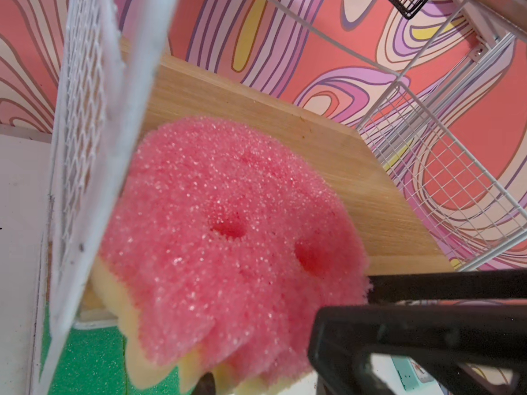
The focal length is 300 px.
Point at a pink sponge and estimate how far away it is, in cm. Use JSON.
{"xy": [232, 247], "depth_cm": 8.5}
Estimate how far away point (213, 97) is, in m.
0.227
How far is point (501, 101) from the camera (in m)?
0.578
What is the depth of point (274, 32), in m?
0.466
